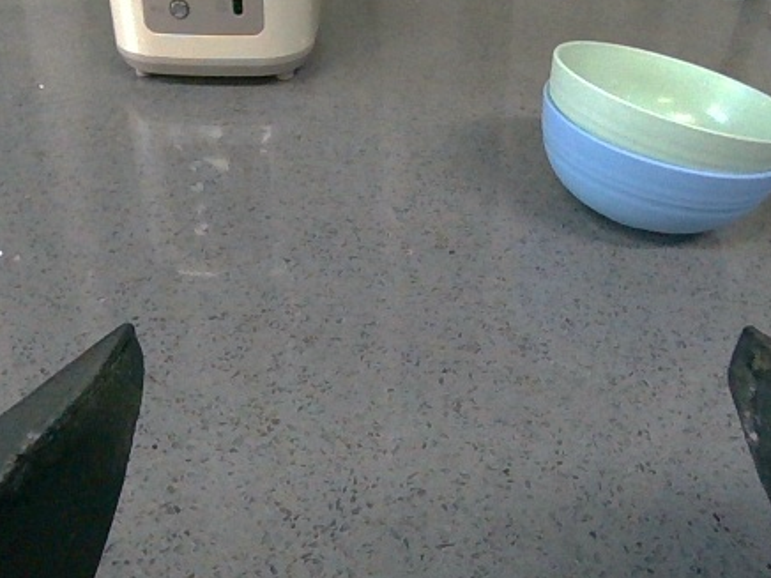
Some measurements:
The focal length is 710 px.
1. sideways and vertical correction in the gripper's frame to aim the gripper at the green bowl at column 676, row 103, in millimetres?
185 mm to the right, 95 mm down
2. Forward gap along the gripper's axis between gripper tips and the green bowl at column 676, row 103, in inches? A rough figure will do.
13 in
